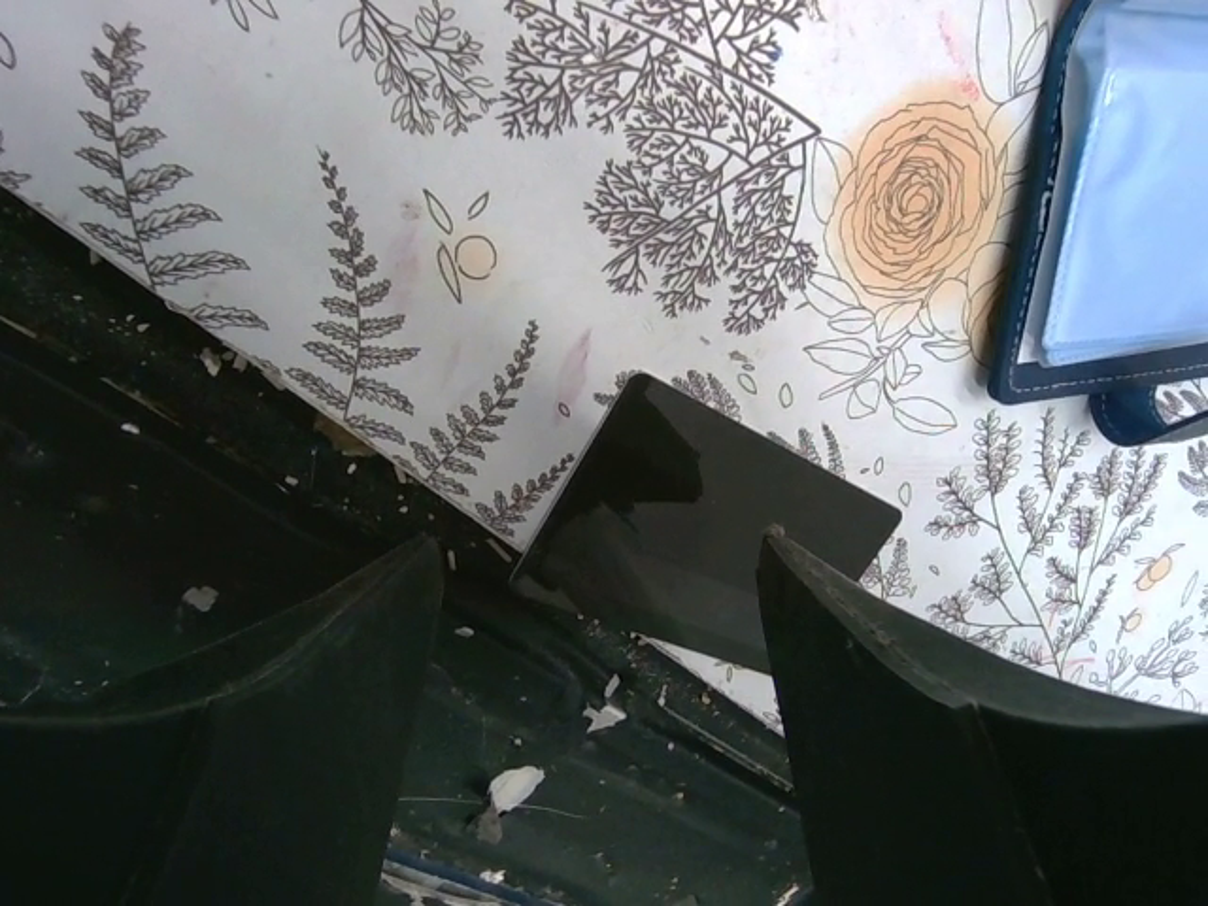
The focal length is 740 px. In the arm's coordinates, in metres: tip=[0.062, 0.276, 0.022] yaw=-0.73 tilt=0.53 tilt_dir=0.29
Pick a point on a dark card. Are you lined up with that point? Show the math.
Dark card: at (648, 542)
Where the gripper would land: (584, 536)
Error right in the image ≈ 0.015 m
Error up in the image ≈ -0.004 m
Image right, in the arm's axes = (cos(yaw), sin(yaw)) = (cos(-0.73), sin(-0.73)) = (0.745, -0.667)
Image up, in the arm's axes = (-sin(yaw), cos(yaw)) = (0.667, 0.745)
Move = error right × image right + error up × image up = 0.015 × (0.745, -0.667) + (-0.004) × (0.667, 0.745) = (0.009, -0.013) m
New position = tip + move = (0.062, 0.276) + (0.009, -0.013) = (0.071, 0.263) m
Distance to move = √(0.009² + (-0.013)²) = 0.016 m
Lined up (within 0.02 m)? 0.016 < 0.02, so yes
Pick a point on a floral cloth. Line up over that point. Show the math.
Floral cloth: at (455, 216)
Where the gripper would land: (584, 536)
Error right in the image ≈ -0.023 m
Error up in the image ≈ 0.066 m
Image right, in the arm's axes = (cos(yaw), sin(yaw)) = (cos(-0.73), sin(-0.73)) = (0.745, -0.667)
Image up, in the arm's axes = (-sin(yaw), cos(yaw)) = (0.667, 0.745)
Move = error right × image right + error up × image up = -0.023 × (0.745, -0.667) + 0.066 × (0.667, 0.745) = (0.027, 0.065) m
New position = tip + move = (0.062, 0.276) + (0.027, 0.065) = (0.089, 0.341) m
Distance to move = √(0.027² + 0.065²) = 0.070 m
Lined up to begin with (within 0.02 m)? 0.070 ≥ 0.02, so no
